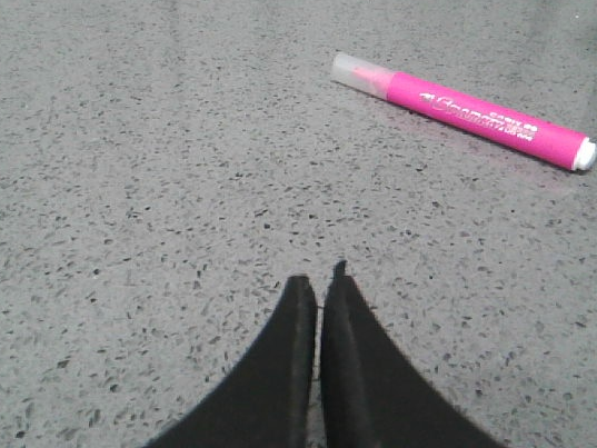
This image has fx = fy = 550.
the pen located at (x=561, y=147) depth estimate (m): 0.23
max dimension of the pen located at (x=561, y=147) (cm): 13
